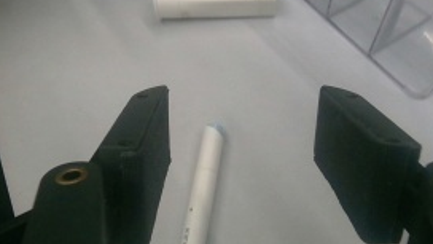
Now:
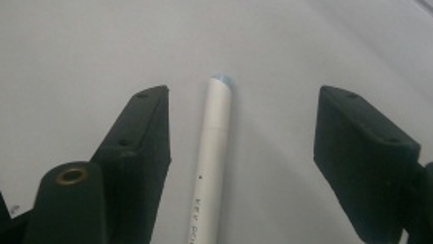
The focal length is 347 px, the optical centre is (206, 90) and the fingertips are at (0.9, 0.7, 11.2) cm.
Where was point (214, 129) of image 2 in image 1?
[206, 170]
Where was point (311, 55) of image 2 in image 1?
[292, 110]
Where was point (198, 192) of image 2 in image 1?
[188, 222]
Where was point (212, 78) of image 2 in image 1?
[207, 126]
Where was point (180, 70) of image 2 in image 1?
[180, 118]
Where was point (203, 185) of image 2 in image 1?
[193, 216]
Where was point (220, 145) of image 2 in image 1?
[210, 184]
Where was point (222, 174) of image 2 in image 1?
[210, 209]
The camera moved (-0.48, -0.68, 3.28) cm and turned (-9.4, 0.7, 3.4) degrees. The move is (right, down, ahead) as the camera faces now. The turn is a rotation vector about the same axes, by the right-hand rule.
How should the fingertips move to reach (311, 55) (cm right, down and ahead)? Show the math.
In image 1: (292, 110)
Lens distortion: small
Without the rotation = (292, 110) rotated by (9.4, -0.7, -3.4) degrees = (287, 48)
Shift in x = 287 - 311 = -24 px
Pixels from centre = 287 - 206 = 81 px
Depth = (focal length * move right - pixels from centre * move ahead) / shift = (347 * (-0.48) - 81 * 3.28) / (-24) = (-166.56 - 265.68) / (-24) = -432.24 / (-24) = 18.0 cm
Right of the camera = (x - centre x) * depth / focal length = (311 - 206) * 18.0 / 347 = 5.4 cm
Down from the camera = (y - centre y) * depth / focal length = (55 - 90) * 18.0 / 347 = -1.8 cm
From the fingertips = (right, down, depth) - fingertips = (5.4, -1.8, 18.0) - (0.9, 0.7, 11.2) = (4.5, -2.5, 6.8) cm
Would the fingertips close on that exact spot? no
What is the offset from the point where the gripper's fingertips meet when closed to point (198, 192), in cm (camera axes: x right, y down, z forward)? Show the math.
In image 1: (188, 222)
Lens distortion: small
Without the rotation = (188, 222) rotated by (9.4, -0.7, -3.4) degrees = (191, 161)
Shift in y = 161 - 192 = -31 px
Pixels from centre = 161 - 90 = 71 px
Depth = (focal length * move down - pixels from centre * move ahead) / shift = (347 * (-0.68) - 71 * 3.28) / (-31) = (-235.96 - 232.88) / (-31) = -468.84 / (-31) = 15.1 cm
Right of the camera = (x - centre x) * depth / focal length = (198 - 206) * 15.1 / 347 = -0.3 cm
Down from the camera = (y - centre y) * depth / focal length = (192 - 90) * 15.1 / 347 = 4.4 cm
From the fingertips = (right, down, depth) - fingertips = (-0.3, 4.4, 15.1) - (0.9, 0.7, 11.2) = (-1.2, 3.7, 3.9) cm
Would the fingertips close on that exact spot? no
